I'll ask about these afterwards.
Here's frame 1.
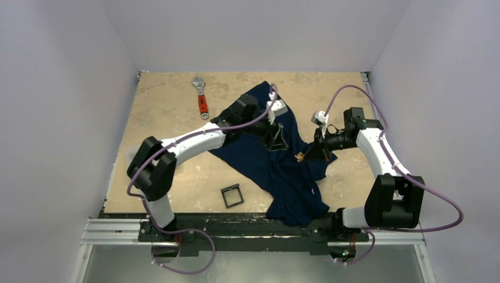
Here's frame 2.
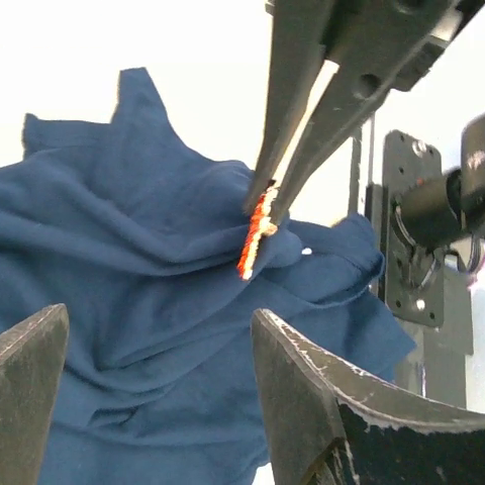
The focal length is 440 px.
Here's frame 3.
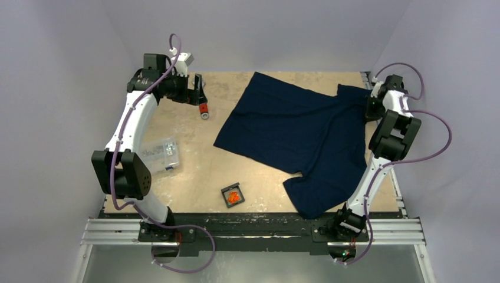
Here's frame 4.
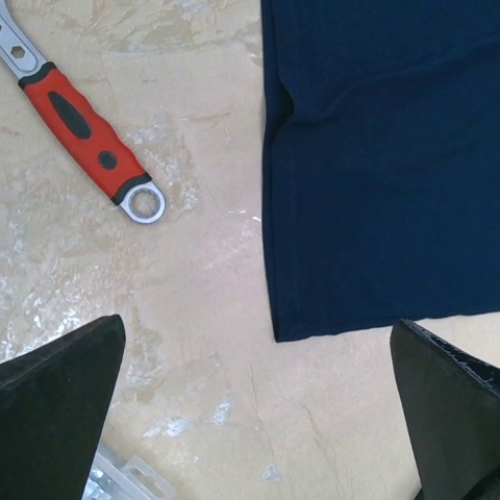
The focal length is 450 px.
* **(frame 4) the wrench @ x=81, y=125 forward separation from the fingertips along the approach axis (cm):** 20
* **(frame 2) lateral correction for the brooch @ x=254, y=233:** right
